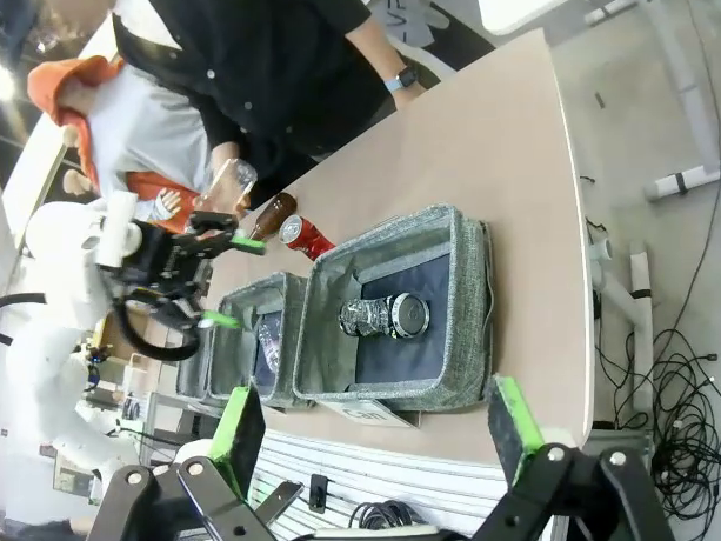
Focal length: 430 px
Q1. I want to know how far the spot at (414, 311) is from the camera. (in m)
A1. 0.520 m

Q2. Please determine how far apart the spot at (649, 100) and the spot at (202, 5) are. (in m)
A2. 1.400 m

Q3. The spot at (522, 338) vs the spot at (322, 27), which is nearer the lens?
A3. The spot at (522, 338)

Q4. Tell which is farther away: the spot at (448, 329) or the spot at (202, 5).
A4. The spot at (202, 5)

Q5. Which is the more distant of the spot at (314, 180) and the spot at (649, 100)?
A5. The spot at (649, 100)

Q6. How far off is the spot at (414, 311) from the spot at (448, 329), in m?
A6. 0.115 m

